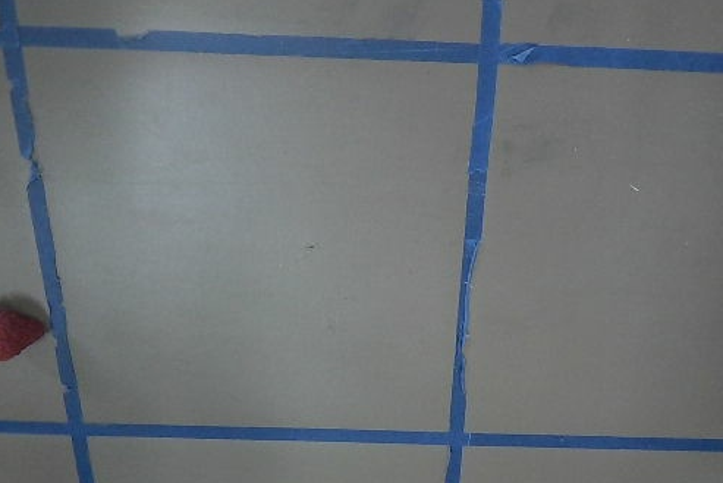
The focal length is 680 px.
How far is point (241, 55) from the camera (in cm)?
34.6
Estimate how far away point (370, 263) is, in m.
0.39
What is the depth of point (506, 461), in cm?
44.7
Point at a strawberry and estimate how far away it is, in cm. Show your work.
Location: (2, 332)
Endpoints: (8, 309), (8, 358)
Apparent size = 358 - 309 = 49 px
Real size ≈ 2.8 cm
Depth = focal length · real size / apparent size = 680 · 2.8 / 49 = 38.9 cm
